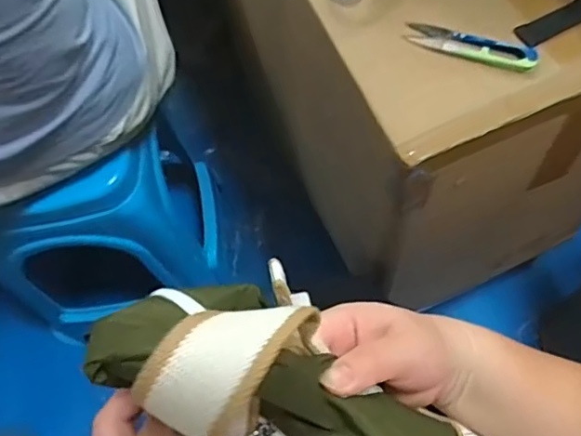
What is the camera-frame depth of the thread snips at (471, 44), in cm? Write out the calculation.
Edge pixels: (406, 33), (537, 63)
Real span across the line of sight: about 12.0 cm
Apparent span = sqrt((537 - 406)^2 + (63 - 33)^2) = 134 px
Focal length: about 560 px
Distance = focal length * real span / apparent span = 560 * 12.0 / 134 = 50.1 cm
